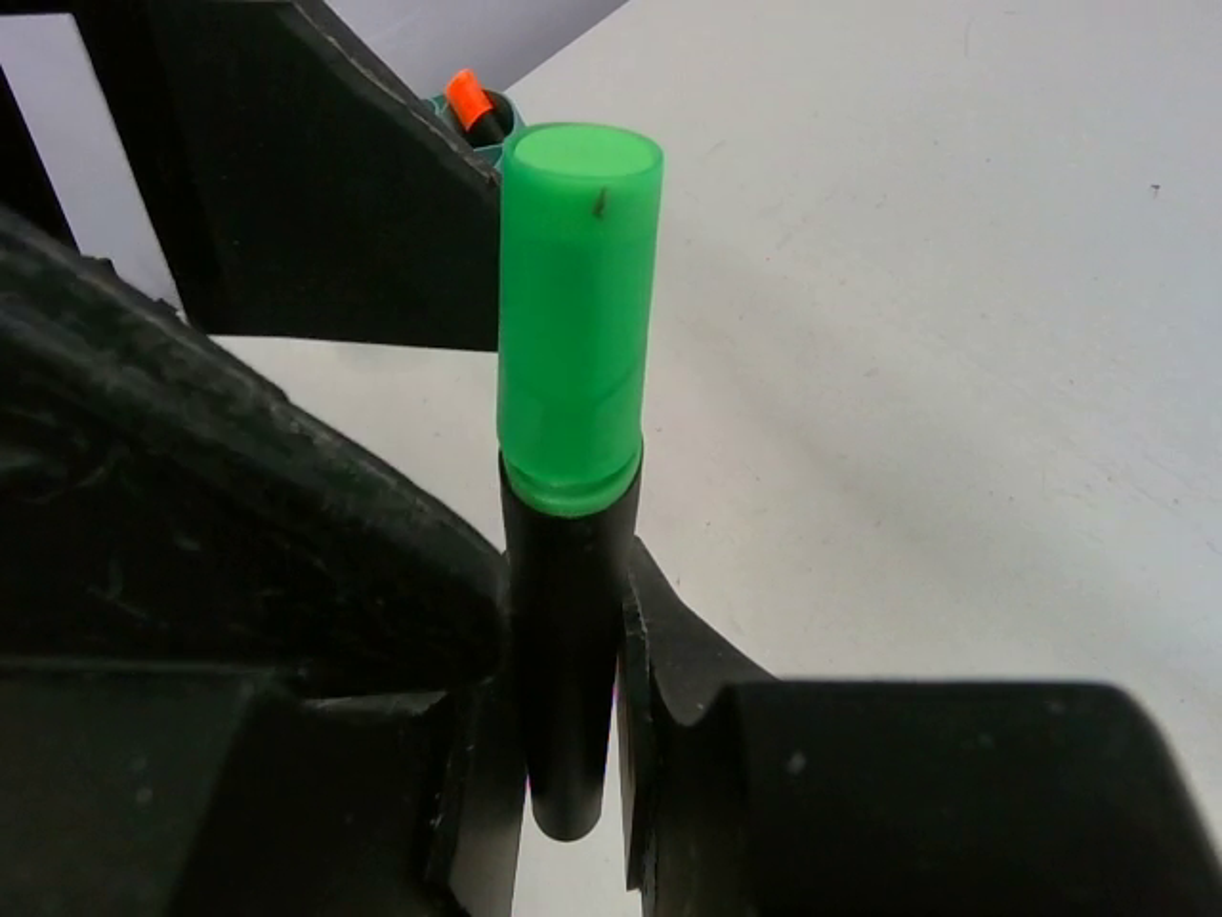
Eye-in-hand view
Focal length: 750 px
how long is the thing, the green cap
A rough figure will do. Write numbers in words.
four centimetres
